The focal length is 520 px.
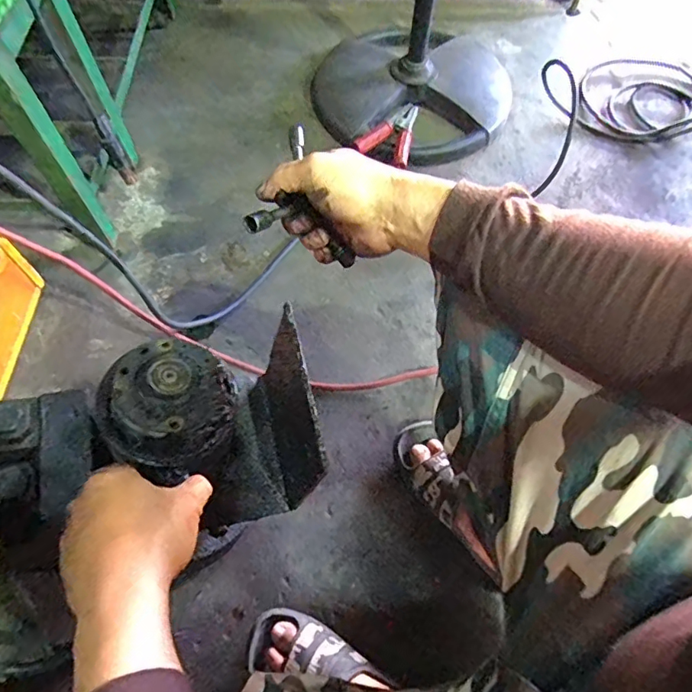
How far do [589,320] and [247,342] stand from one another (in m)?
0.635

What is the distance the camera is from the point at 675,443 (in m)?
0.357

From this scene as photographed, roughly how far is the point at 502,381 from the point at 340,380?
46.7 centimetres

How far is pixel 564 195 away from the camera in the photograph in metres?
1.023

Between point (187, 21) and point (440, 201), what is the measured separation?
3.880 feet

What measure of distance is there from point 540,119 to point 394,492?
863mm

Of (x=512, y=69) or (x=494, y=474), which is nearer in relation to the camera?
(x=494, y=474)

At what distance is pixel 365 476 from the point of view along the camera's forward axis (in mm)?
772

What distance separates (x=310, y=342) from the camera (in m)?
0.873

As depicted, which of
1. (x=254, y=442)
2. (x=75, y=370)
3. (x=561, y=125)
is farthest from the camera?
(x=561, y=125)

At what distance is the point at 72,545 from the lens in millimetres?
336

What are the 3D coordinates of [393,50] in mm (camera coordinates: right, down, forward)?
(105, -651, 1140)

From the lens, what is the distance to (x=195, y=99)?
1.109m

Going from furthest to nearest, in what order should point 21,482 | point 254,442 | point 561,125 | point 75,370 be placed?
point 561,125, point 75,370, point 254,442, point 21,482

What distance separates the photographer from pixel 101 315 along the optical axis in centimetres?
90.0

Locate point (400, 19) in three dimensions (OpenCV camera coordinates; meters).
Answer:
(0.131, -0.785, 1.247)

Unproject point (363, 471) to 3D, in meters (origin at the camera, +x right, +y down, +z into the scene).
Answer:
(0.027, 0.188, 0.776)

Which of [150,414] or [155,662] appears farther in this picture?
[150,414]

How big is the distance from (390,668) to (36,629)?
0.458 m

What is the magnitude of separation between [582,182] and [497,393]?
2.653ft

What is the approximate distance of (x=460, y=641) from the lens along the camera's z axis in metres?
0.682

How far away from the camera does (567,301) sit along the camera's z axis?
1.073 ft

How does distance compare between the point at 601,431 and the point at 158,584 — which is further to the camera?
the point at 601,431
